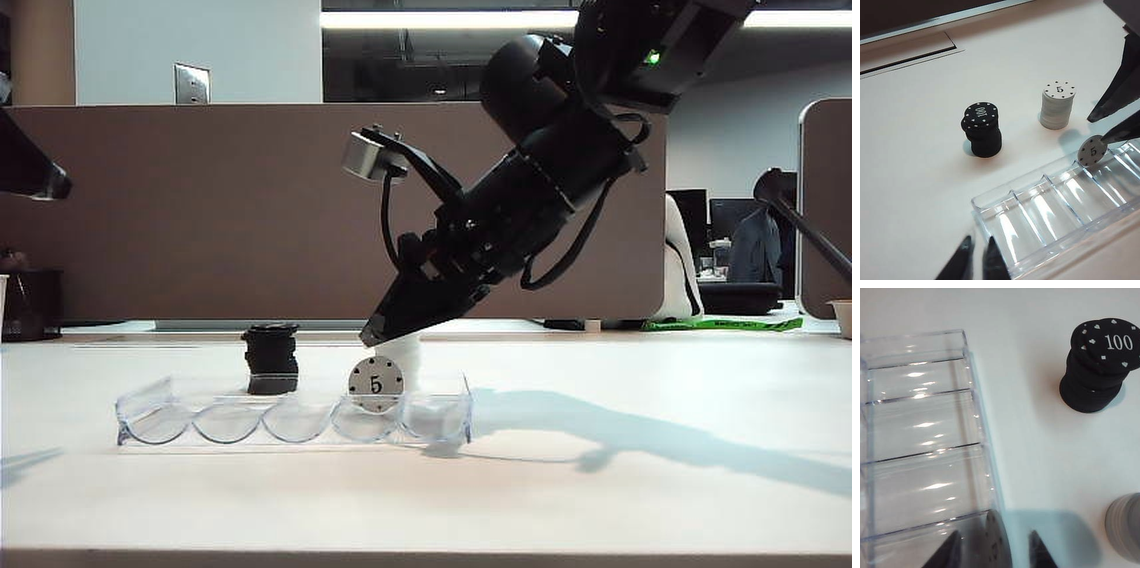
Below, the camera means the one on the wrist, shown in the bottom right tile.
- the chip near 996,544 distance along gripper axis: 15 millimetres
